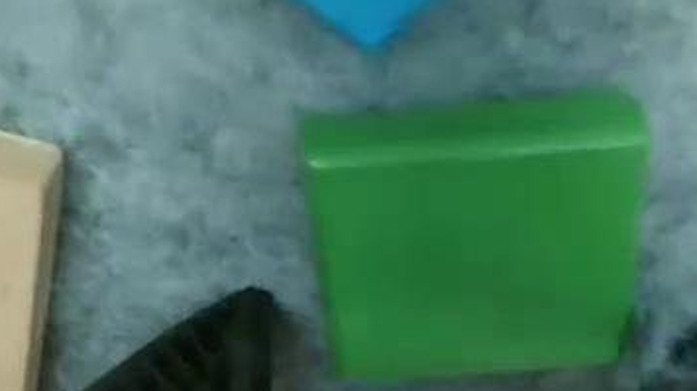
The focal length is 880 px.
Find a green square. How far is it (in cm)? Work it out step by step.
Pixel: (476, 244)
Edge pixels: (314, 254), (637, 223)
Span in pixels = √((637 - 314)² + (254 - 223)²) = 324 px
Real span ≈ 3.5 cm
Distance = focal length · real span / span in pixels = 880 · 3.5 / 324 = 9.5 cm
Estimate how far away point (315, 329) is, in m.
0.118
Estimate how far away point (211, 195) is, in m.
0.107
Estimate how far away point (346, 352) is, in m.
0.106
